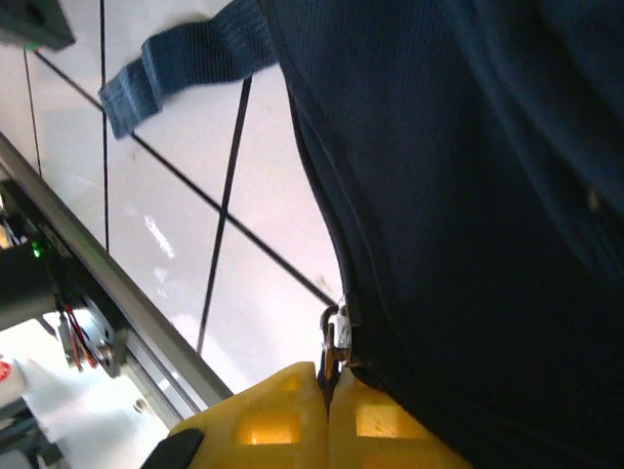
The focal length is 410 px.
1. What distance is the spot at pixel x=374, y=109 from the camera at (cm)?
9.5 cm.
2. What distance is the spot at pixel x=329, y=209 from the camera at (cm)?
11.2 cm.
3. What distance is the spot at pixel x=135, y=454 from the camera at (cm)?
38.3 cm.
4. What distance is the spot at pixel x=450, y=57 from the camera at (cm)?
8.3 cm.
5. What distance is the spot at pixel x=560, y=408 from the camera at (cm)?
9.3 cm.
